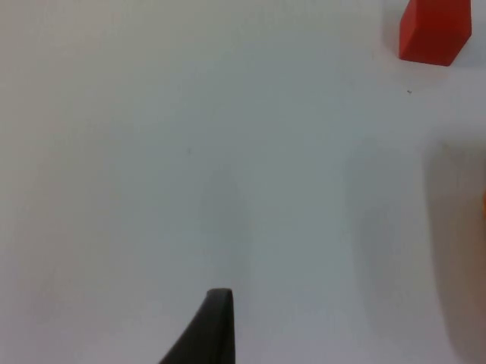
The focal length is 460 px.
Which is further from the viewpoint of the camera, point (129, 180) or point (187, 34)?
point (187, 34)

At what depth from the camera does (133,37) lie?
46.1cm

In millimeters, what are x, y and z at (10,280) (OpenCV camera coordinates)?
(-185, 71, 369)

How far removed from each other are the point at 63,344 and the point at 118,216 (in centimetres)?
10.6

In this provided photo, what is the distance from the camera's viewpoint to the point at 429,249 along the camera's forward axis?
1.265 feet

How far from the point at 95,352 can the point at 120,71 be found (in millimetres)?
253

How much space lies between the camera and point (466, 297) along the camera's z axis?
0.37 metres

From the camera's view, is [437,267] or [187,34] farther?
[187,34]

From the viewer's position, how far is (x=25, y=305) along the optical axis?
0.36 meters

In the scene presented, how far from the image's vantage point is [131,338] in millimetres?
356

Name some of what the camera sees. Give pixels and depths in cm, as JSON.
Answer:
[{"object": "red cube", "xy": [434, 30], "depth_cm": 41.5}]

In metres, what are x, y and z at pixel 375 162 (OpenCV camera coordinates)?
(0.115, -0.025, 0.415)

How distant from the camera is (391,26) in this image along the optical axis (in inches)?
18.54

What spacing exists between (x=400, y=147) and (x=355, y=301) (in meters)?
0.15

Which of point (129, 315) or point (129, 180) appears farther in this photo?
point (129, 180)

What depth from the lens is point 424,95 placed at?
44.1cm

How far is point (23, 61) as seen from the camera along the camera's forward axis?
17.60 inches

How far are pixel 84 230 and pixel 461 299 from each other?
0.31m
